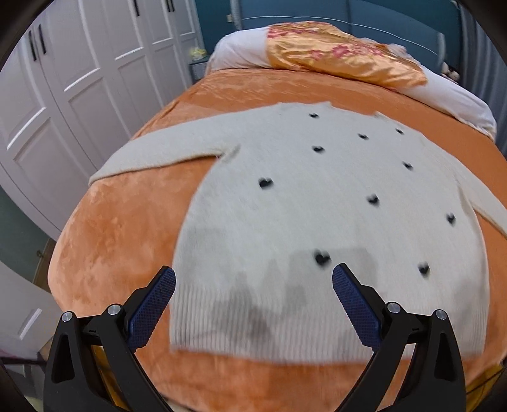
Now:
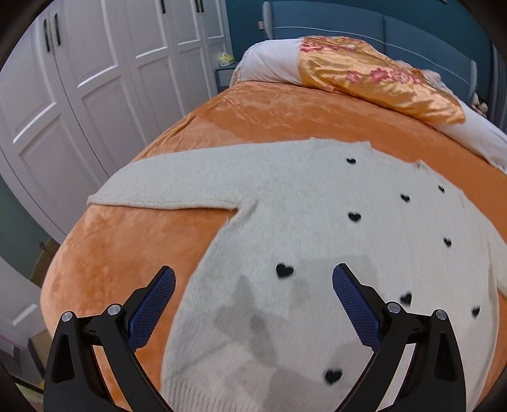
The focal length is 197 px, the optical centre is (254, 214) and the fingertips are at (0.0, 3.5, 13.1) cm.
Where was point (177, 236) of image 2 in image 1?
[177, 181]
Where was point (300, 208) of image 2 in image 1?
[273, 146]
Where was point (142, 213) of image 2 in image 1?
[144, 173]
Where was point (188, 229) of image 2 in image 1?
[185, 174]
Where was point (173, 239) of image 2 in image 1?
[173, 183]
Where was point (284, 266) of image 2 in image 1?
[265, 182]
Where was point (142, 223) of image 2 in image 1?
[145, 180]
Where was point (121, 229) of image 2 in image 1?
[126, 188]
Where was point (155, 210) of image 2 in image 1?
[156, 168]
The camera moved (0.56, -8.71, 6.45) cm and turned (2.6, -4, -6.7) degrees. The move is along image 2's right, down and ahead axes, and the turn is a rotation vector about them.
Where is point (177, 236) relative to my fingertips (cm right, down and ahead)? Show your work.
Same point in image 1: (177, 181)
Lens distortion: too large to triangulate
Depth ~ 26.1 cm
Right of the camera ~ -10.8 cm
Down from the camera ~ 3.2 cm
From the fingertips = (right, down, depth) - fingertips = (-10.8, 3.2, 26.1) - (0.0, 3.5, 13.1) = (-10.8, -0.3, 13.0) cm
If I closed now, would that point be between the fingertips? no
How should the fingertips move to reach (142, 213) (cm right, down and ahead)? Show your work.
Same point in image 1: (144, 173)
Lens distortion: too large to triangulate
Depth ~ 29.4 cm
Right of the camera ~ -18.9 cm
Down from the camera ~ -0.2 cm
From the fingertips = (right, down, depth) - fingertips = (-18.9, -0.2, 29.4) - (0.0, 3.5, 13.1) = (-18.9, -3.7, 16.3) cm
If I closed now, would that point be between the fingertips? no
